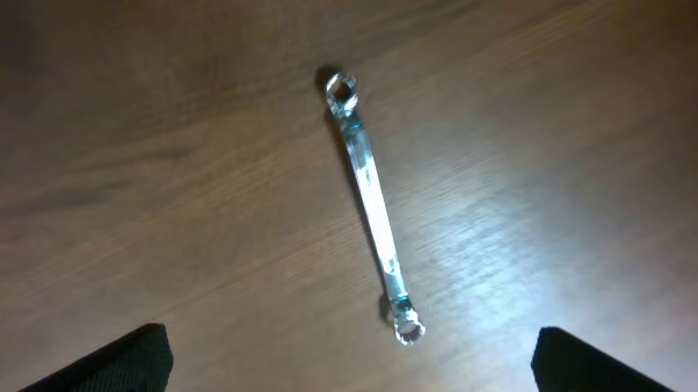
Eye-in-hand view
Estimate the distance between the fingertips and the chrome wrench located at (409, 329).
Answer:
roughly 163 mm
